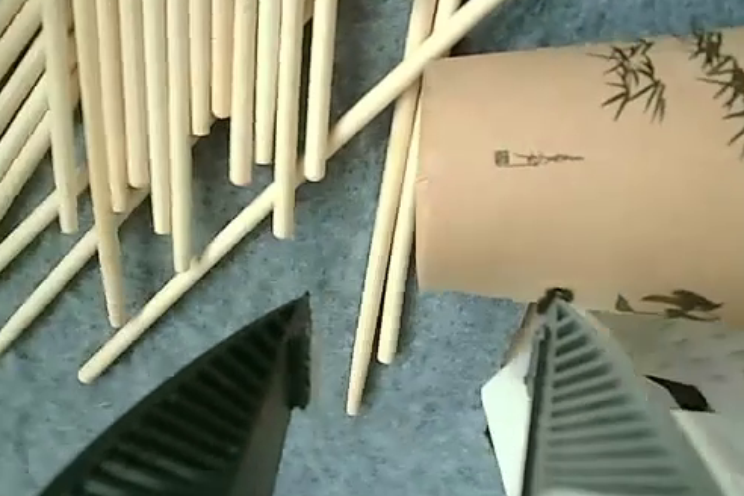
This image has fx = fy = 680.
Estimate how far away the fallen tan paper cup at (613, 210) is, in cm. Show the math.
Physical size: about 5.8 cm
Edges: (613, 43), (613, 310)
Apparent size = 310 - 43 = 267 px
Distance = focal length * physical size / apparent size = 680 * 5.8 / 267 = 14.8 cm
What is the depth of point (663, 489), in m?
0.08
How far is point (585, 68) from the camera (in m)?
0.14
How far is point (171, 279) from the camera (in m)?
0.21
